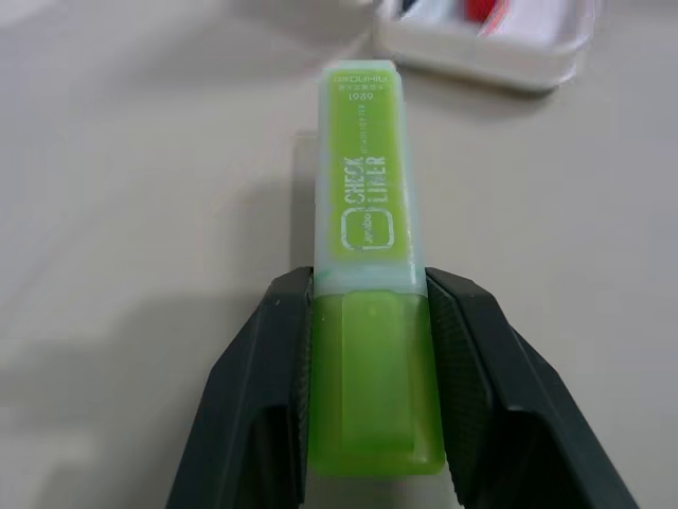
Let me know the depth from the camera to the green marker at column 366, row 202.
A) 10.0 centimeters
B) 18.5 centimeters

A

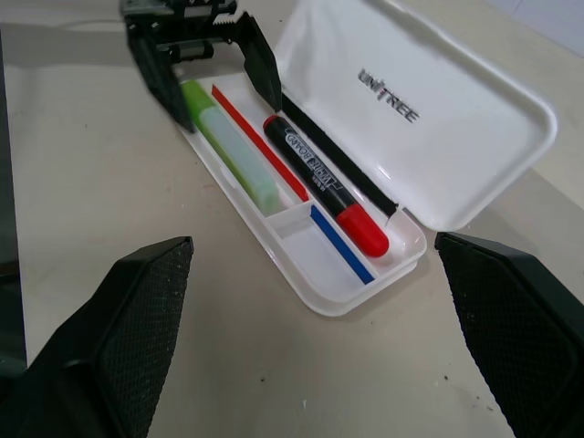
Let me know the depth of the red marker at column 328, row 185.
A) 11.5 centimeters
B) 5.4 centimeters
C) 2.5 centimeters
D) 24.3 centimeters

D

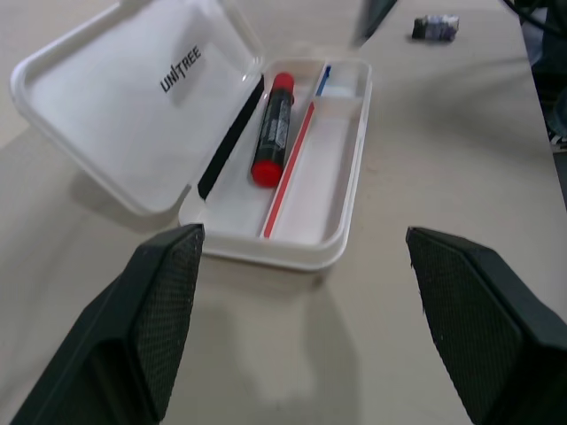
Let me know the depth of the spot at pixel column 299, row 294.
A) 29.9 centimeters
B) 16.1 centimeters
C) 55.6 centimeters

B

